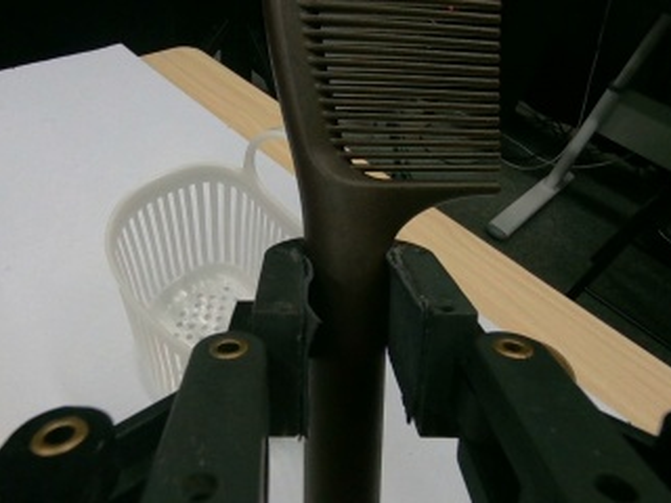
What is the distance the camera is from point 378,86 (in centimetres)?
9.1

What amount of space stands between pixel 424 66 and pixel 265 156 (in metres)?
0.34

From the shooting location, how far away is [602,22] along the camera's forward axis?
54.21 inches

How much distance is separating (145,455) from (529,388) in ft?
0.18

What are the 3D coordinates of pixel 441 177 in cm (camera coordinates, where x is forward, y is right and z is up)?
(9.3, 2.1, 1.5)

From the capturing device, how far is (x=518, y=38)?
1.35m

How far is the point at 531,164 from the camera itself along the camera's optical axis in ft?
5.42

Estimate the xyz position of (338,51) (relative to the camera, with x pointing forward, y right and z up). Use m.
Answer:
(0.089, 0.001, 0.039)

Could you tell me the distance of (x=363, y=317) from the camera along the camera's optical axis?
3.69 inches

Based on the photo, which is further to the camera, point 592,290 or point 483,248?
point 592,290

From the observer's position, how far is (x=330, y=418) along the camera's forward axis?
9.6 centimetres

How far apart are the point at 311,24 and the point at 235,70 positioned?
1.57 m

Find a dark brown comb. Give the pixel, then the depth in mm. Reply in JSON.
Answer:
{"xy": [357, 200], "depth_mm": 90}

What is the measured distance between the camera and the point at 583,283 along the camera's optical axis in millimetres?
1033

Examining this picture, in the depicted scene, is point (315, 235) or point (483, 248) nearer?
point (315, 235)

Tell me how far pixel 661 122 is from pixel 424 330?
4.949 feet

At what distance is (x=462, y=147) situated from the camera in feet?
0.31
